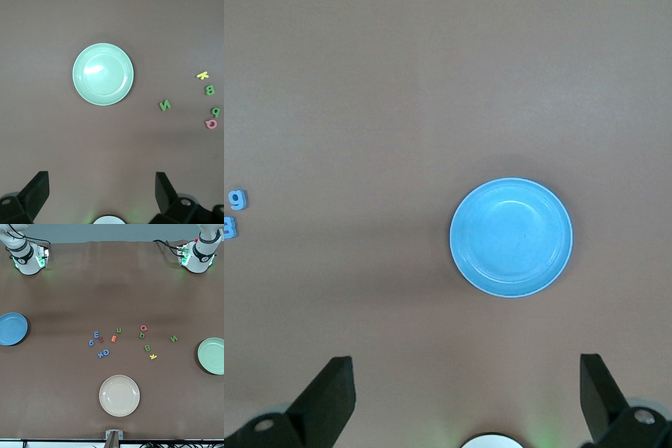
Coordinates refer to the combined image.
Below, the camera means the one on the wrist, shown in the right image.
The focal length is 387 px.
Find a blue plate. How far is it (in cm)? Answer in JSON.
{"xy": [511, 237], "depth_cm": 64.1}
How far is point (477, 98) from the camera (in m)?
0.608
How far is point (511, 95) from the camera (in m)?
0.605
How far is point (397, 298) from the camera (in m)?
0.670
